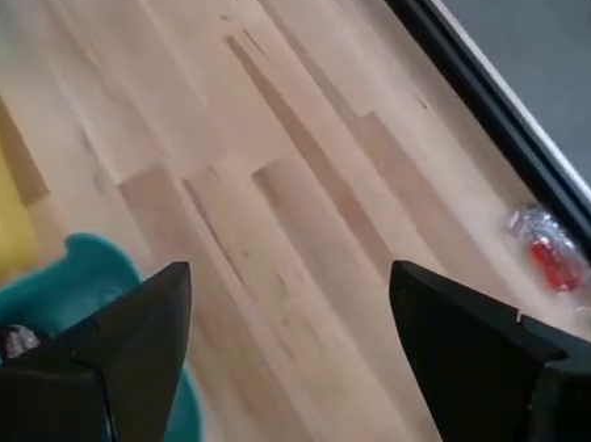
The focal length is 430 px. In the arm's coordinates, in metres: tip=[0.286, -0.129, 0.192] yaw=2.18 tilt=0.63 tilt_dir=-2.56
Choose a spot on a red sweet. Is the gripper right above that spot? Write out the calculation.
Red sweet: at (549, 255)
Going straight down, the gripper lands at: (264, 308)
Error right in the image ≈ 0.216 m
Error up in the image ≈ 0.040 m
Image right, in the arm's axes = (cos(yaw), sin(yaw)) = (cos(2.18), sin(2.18)) = (-0.572, 0.820)
Image up, in the arm's axes = (-sin(yaw), cos(yaw)) = (-0.820, -0.572)
Move = error right × image right + error up × image up = 0.216 × (-0.572, 0.820) + 0.040 × (-0.820, -0.572) = (-0.156, 0.154) m
Goal = tip + move = (0.286, -0.129) + (-0.156, 0.154) = (0.130, 0.025) m
Length of the move = √((-0.156)² + 0.154²) = 0.219 m
Lined up (within 0.02 m)? 0.219 ≥ 0.02, so no
